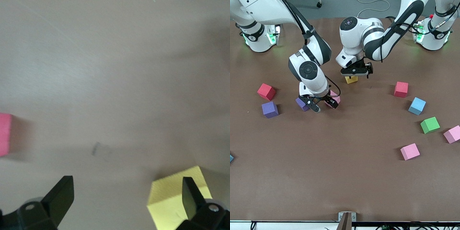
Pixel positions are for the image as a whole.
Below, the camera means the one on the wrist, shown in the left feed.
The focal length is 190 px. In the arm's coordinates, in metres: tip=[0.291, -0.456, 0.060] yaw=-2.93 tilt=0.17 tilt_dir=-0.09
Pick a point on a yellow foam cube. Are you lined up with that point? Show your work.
Yellow foam cube: at (176, 196)
Spot straight below the gripper: (140, 164)
Error right in the picture: about 0.042 m
Error up in the picture: about -0.012 m
Picture right, in the arm's axes = (cos(yaw), sin(yaw)) = (cos(-2.93), sin(-2.93)) = (-0.978, -0.210)
Picture up, in the arm's axes = (-sin(yaw), cos(yaw)) = (0.210, -0.978)
Move = error right * picture right + error up * picture up = 0.042 * (-0.978, -0.210) + (-0.012) * (0.210, -0.978) = (-0.044, 0.003) m
Target = tip + move = (0.291, -0.456) + (-0.044, 0.003) = (0.247, -0.453) m
Length of the move = sqrt((-0.044)^2 + 0.003^2) = 0.044 m
Lined up (within 0.02 m)? 0.044 >= 0.02, so no
